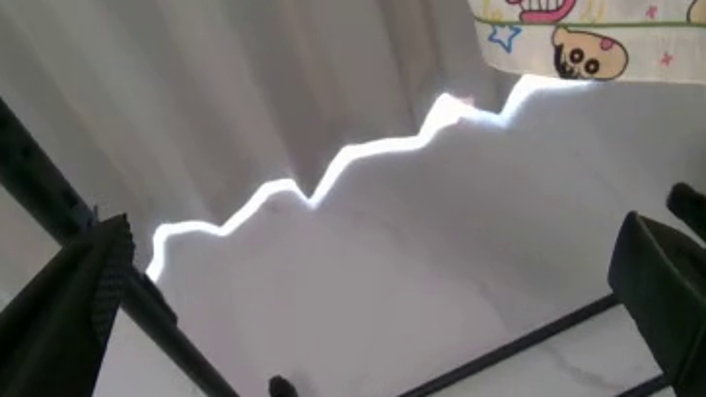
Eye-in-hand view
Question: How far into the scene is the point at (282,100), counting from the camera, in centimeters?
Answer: 109.7 cm.

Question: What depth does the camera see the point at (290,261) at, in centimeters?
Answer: 115.8 cm.

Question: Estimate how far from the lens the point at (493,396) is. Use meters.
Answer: 0.907 m.

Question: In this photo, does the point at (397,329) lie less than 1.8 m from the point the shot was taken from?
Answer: Yes.

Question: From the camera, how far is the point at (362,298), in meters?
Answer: 1.075 m.

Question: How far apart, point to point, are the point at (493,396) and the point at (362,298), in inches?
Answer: 10.9 in.

